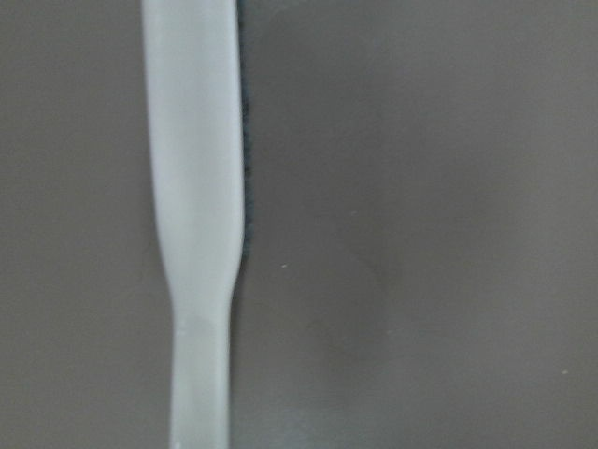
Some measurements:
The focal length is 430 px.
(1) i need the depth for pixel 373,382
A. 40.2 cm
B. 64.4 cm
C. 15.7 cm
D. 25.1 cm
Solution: D. 25.1 cm
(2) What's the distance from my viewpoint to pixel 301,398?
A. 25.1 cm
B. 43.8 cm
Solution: A. 25.1 cm
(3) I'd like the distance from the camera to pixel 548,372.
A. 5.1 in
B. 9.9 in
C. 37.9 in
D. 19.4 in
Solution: B. 9.9 in
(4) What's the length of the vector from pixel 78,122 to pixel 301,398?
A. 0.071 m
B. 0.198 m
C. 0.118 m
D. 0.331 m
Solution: B. 0.198 m
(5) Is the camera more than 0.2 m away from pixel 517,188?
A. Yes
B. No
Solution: A. Yes
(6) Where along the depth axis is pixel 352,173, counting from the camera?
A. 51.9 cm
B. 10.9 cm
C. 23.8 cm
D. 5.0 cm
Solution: C. 23.8 cm
